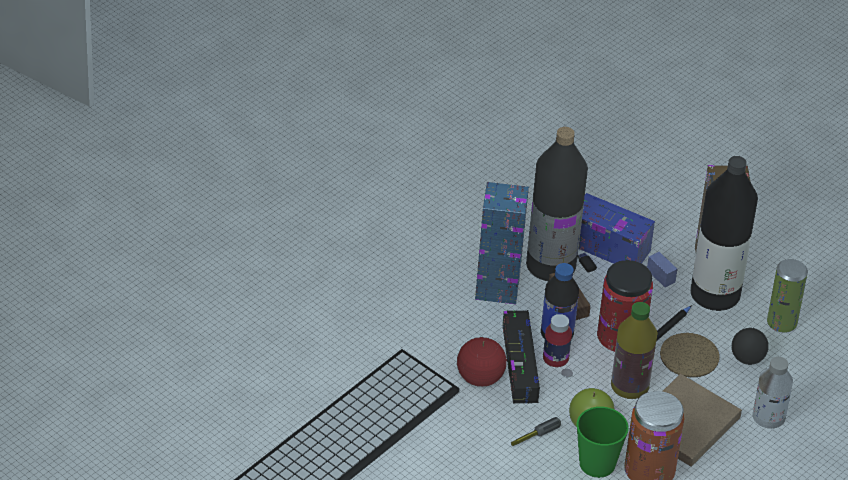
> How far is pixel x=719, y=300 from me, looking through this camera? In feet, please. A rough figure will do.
16 feet
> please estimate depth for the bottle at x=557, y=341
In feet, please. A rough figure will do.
16 feet
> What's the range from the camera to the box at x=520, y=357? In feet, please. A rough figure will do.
16 feet
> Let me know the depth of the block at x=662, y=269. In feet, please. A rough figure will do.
17 feet
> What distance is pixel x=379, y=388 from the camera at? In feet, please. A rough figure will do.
16 feet
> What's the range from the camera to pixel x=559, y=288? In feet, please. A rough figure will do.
16 feet
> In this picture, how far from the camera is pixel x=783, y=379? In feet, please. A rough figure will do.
16 feet
